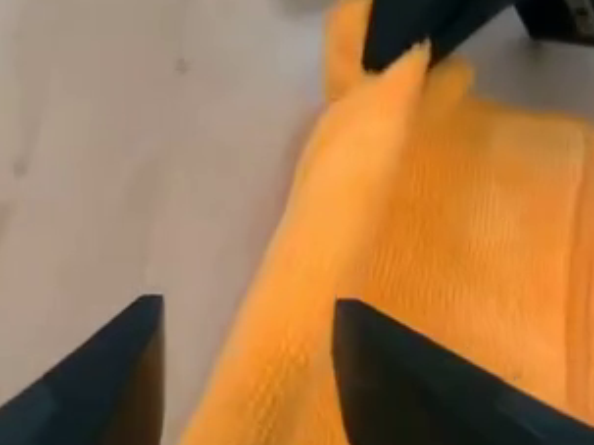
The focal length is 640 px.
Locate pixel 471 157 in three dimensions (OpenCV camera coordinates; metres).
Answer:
(0.061, -0.023, 0.244)

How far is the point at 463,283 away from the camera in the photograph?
0.214 meters

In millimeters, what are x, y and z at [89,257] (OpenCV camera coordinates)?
(-65, 11, 193)

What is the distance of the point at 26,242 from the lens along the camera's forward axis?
191 millimetres

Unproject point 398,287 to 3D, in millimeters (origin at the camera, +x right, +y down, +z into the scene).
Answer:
(31, 20, 208)

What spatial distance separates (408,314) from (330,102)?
0.083 meters

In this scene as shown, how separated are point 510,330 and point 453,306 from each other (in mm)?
18

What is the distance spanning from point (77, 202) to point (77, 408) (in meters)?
0.149

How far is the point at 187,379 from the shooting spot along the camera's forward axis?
179mm

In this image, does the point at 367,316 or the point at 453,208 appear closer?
the point at 367,316

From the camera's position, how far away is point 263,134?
23.4cm

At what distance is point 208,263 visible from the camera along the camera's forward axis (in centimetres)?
20.1

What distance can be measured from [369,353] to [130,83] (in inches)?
6.98

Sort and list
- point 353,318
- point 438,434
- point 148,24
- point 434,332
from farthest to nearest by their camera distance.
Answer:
point 148,24
point 434,332
point 353,318
point 438,434

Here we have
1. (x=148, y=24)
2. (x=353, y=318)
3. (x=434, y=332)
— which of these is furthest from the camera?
(x=148, y=24)

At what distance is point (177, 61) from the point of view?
0.809 ft

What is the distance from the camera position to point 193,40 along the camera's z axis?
255mm

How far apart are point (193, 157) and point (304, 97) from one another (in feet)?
0.174

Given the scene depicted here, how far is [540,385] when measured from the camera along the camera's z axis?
19.9cm

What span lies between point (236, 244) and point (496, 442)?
14.7cm

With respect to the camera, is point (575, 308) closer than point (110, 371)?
No

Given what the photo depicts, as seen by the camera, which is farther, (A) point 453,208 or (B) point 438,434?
(A) point 453,208

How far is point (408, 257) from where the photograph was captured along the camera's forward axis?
0.705 ft
